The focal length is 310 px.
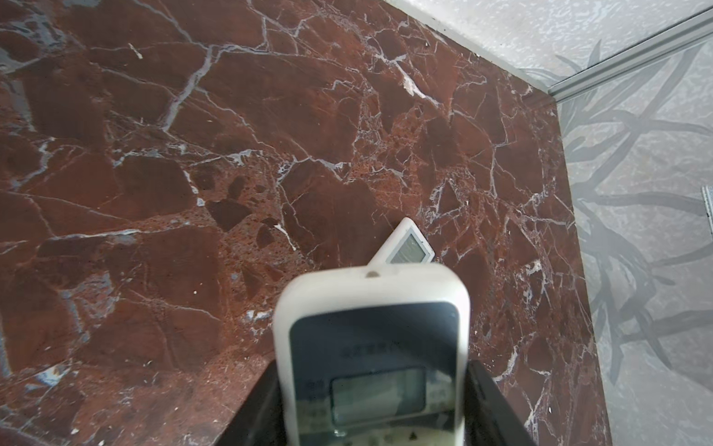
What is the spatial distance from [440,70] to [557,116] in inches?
14.30

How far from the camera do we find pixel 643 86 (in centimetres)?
53.9

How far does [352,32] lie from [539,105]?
442 mm

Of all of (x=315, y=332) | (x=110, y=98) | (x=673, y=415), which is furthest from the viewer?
(x=673, y=415)

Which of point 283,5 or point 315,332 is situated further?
point 283,5

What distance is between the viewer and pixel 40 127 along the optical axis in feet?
0.670

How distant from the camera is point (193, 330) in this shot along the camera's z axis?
23.4 centimetres

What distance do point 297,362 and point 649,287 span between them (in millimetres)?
726

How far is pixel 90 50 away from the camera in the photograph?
0.726 ft

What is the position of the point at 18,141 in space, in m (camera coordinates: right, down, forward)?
(-0.201, -0.047, 0.199)

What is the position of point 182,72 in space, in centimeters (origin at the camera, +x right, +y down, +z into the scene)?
(-13.7, -11.2, 24.9)

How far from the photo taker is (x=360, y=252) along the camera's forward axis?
1.032ft

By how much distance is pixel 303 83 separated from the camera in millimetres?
305

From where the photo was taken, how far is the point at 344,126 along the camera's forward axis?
0.324 m

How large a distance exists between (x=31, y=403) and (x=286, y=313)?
0.208 m

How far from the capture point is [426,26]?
0.420 meters

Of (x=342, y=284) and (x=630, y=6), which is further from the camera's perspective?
(x=630, y=6)

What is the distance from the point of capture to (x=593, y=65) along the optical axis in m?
0.587

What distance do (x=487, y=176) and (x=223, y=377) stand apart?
40.2 centimetres

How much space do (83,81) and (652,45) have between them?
81.2cm

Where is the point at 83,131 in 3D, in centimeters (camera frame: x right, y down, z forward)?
(-17.8, -5.7, 21.4)

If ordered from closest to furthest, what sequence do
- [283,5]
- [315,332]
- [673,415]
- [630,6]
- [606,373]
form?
[315,332] → [283,5] → [630,6] → [673,415] → [606,373]

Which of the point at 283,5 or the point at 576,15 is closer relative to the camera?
the point at 283,5
